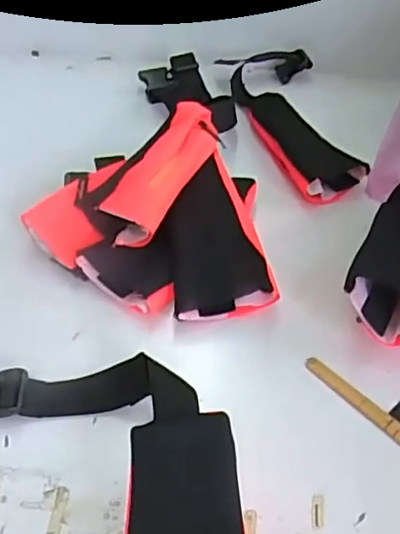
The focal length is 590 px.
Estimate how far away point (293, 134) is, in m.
0.849
